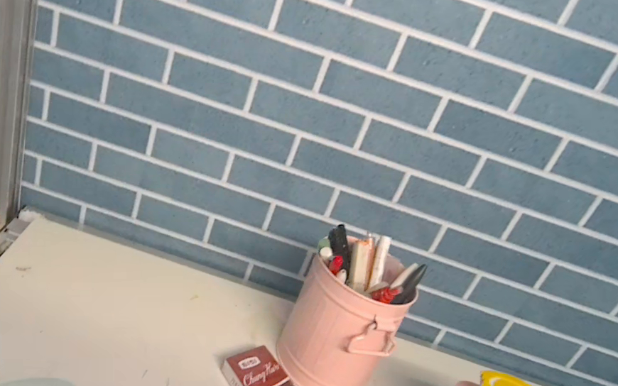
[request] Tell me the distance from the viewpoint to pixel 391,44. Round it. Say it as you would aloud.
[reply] Forty-nine centimetres.
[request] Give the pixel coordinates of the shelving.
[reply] Not in frame.
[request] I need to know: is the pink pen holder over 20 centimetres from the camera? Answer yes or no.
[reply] Yes.
